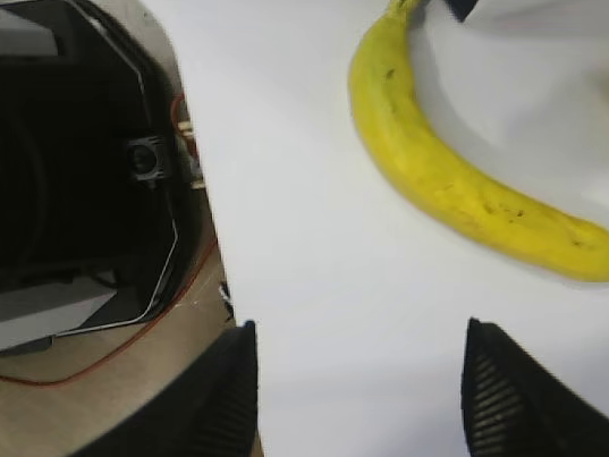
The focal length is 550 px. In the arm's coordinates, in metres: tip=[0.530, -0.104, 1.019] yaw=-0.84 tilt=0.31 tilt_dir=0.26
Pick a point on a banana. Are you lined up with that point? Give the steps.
Banana: pixel (492, 213)
Where the gripper would land: (301, 232)
Gap right in the image ≈ 0.104 m
Gap up in the image ≈ 0.013 m
Image right, in the arm's axes = (cos(yaw), sin(yaw)) = (cos(-0.84), sin(-0.84)) = (0.667, -0.745)
Image up, in the arm's axes = (-sin(yaw), cos(yaw)) = (0.745, 0.667)
Move = gap right × image right + gap up × image up = 0.104 × (0.667, -0.745) + 0.013 × (0.745, 0.667) = (0.079, -0.069) m
New position = tip + move = (0.530, -0.104) + (0.079, -0.069) = (0.609, -0.173) m
Length of the move = √(0.079² + (-0.069)²) = 0.105 m
Lined up (within 0.02 m)? 0.105 ≥ 0.02, so no
